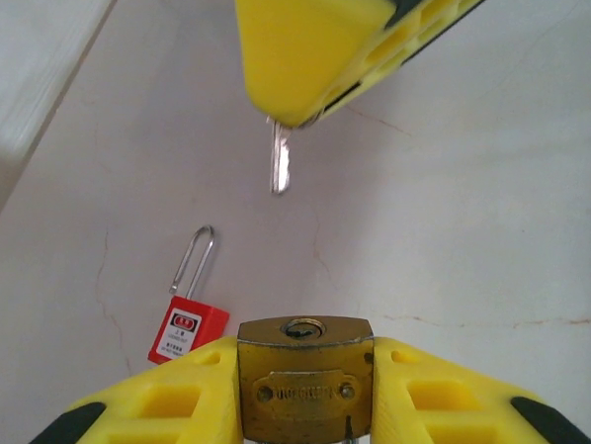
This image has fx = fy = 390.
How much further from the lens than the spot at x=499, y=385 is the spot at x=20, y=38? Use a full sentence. Taking the spot at x=499, y=385 as the reference, the spot at x=20, y=38 is farther away by 439 millimeters.
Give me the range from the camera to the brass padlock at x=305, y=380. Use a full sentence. The brass padlock at x=305, y=380 lies at roughly 79 millimeters from the camera.
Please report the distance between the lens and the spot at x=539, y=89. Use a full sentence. The spot at x=539, y=89 appears at a camera distance of 232 millimeters.
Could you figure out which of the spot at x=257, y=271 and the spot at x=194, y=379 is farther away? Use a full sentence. For the spot at x=257, y=271 versus the spot at x=194, y=379, the deeper object is the spot at x=257, y=271.
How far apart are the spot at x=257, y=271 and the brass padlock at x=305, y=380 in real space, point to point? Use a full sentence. The actual distance between the spot at x=257, y=271 and the brass padlock at x=305, y=380 is close to 195 millimeters.
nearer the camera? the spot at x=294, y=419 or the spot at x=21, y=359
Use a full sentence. Comparing the spot at x=294, y=419 and the spot at x=21, y=359, the smaller distance from the camera belongs to the spot at x=294, y=419.
